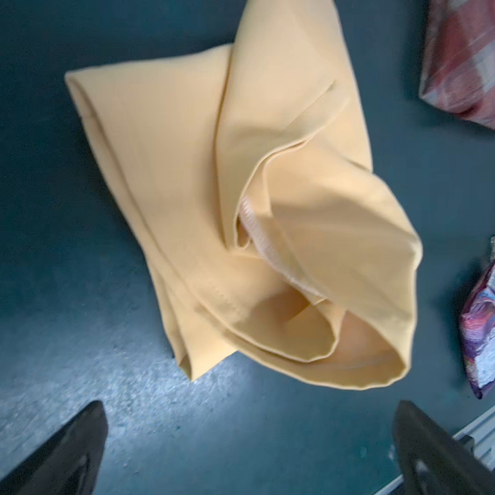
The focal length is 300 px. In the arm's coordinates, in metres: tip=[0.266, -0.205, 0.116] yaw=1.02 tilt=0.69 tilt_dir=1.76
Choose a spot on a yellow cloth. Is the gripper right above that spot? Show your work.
Yellow cloth: pixel (274, 234)
Where the gripper would land: (155, 336)
Gap right in the image: about 0.058 m
Gap up in the image: about 0.060 m
Image right, in the arm's axes = (cos(yaw), sin(yaw)) = (cos(1.02), sin(1.02)) = (0.523, 0.852)
Image up, in the arm's axes = (-sin(yaw), cos(yaw)) = (-0.852, 0.523)
Move = gap right * image right + gap up * image up = 0.058 * (0.523, 0.852) + 0.060 * (-0.852, 0.523) = (-0.021, 0.081) m
Target = tip + move = (0.266, -0.205) + (-0.021, 0.081) = (0.245, -0.124) m
Distance to move = sqrt((-0.021)^2 + 0.081^2) = 0.084 m
Lined up (within 0.02 m)? 0.084 >= 0.02, so no
